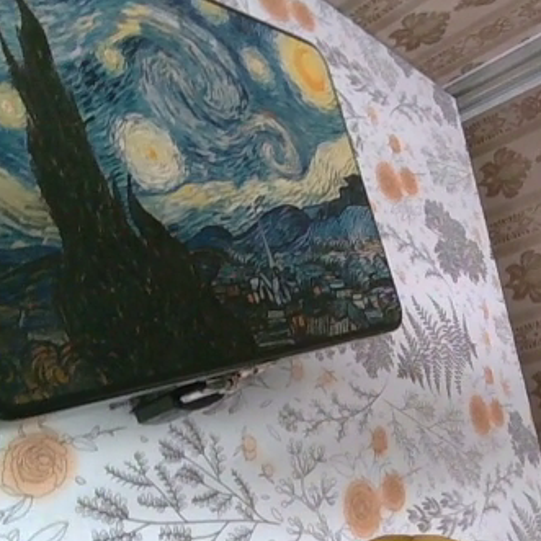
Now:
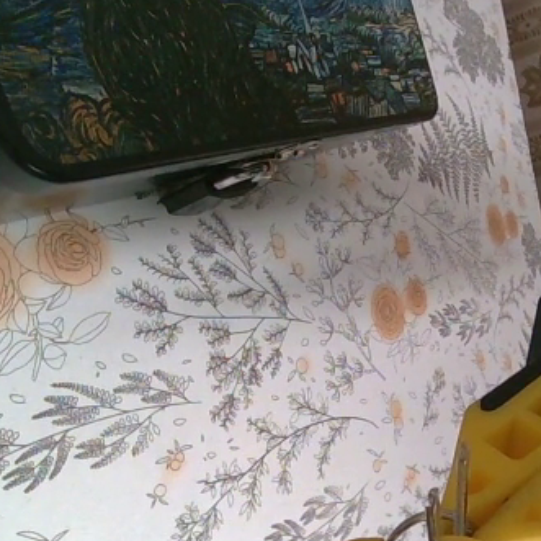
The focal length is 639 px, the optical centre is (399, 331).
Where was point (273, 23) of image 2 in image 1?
[238, 262]
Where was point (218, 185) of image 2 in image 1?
[184, 399]
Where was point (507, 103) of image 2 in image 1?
[490, 299]
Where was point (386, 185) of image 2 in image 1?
[364, 383]
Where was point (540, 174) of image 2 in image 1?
[526, 362]
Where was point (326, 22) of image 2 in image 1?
[290, 255]
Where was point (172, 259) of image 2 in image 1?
[138, 466]
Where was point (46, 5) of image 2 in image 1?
[23, 269]
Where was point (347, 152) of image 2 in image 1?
[324, 355]
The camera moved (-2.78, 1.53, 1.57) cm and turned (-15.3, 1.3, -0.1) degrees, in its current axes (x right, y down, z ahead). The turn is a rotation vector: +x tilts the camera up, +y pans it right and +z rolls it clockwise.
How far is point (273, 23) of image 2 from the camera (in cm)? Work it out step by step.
Match in image 1: (238, 262)
Lens distortion: small
Without the rotation = (238, 262) rotated by (15.3, -1.3, 0.1) degrees = (211, 78)
Shift in x = 211 - 273 = -62 px
Pixels from centre = 211 - 399 = -188 px
Depth = (focal length * move right - pixels from centre * move ahead) / shift = (639 * (-2.78) - (-188) * 1.57) / (-62) = (-1776.42 - (-295.16)) / (-62) = -1481.26 / (-62) = 23.9 cm
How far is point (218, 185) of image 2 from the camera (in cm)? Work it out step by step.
Match in image 1: (184, 399)
Lens distortion: small
Without the rotation = (184, 399) rotated by (15.3, -1.3, 0.1) degrees = (166, 227)
Shift in x = 166 - 218 = -52 px
Pixels from centre = 166 - 399 = -233 px
Depth = (focal length * move right - pixels from centre * move ahead) / shift = (639 * (-2.78) - (-233) * 1.57) / (-52) = (-1776.42 - (-365.81)) / (-52) = -1410.61 / (-52) = 27.1 cm
